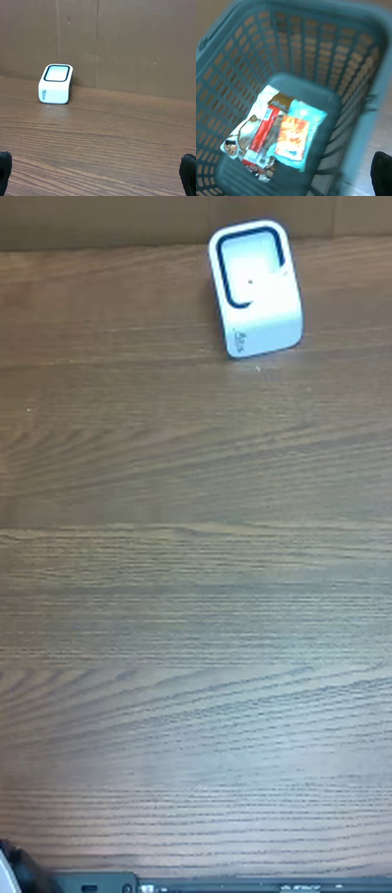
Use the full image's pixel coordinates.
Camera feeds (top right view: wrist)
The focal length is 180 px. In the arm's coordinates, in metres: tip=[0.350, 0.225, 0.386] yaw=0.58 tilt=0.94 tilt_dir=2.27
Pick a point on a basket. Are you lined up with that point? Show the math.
Basket: pixel (210, 81)
Spot straight below the gripper: (298, 182)
Offset right in the picture: about -0.158 m
Offset up in the picture: about 0.172 m
Picture right, in the arm's axes = (cos(yaw), sin(yaw)) = (cos(0.58), sin(0.58)) = (0.836, 0.548)
Picture up, in the arm's axes = (-sin(yaw), cos(yaw)) = (-0.548, 0.836)
Move = offset right * picture right + offset up * picture up = -0.158 * (0.836, 0.548) + 0.172 * (-0.548, 0.836) = (-0.226, 0.057) m
New position = tip + move = (0.350, 0.225) + (-0.226, 0.057) = (0.124, 0.282) m
Length of the move = sqrt((-0.226)^2 + 0.057^2) = 0.233 m
Lined up (within 0.02 m)? 0.233 >= 0.02, so no
